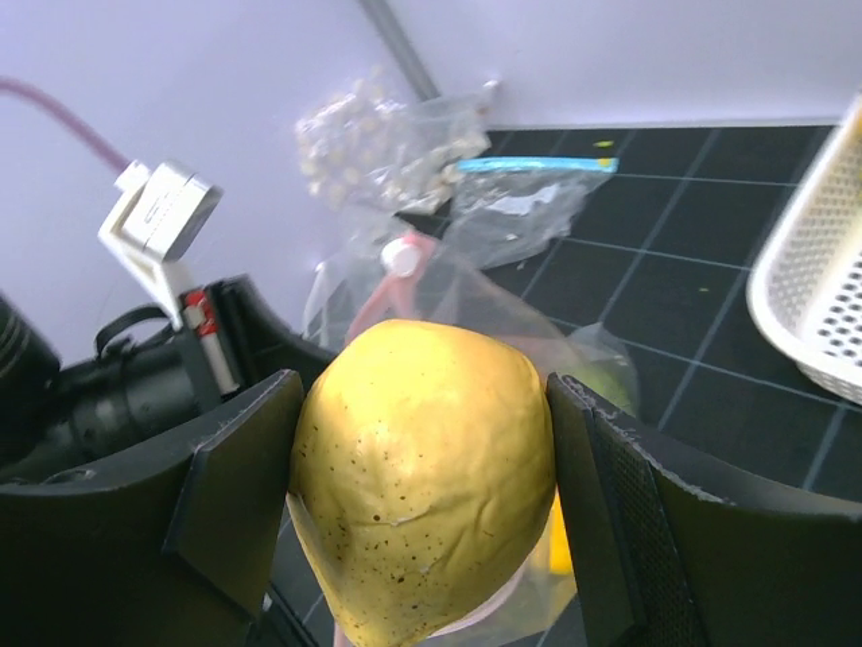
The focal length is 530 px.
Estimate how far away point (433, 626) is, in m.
0.12
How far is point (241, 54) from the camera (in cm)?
70.6
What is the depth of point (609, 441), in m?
0.10
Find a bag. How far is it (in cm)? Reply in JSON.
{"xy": [516, 202], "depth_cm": 69.0}
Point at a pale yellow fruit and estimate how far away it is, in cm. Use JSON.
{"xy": [420, 498], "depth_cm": 11.2}
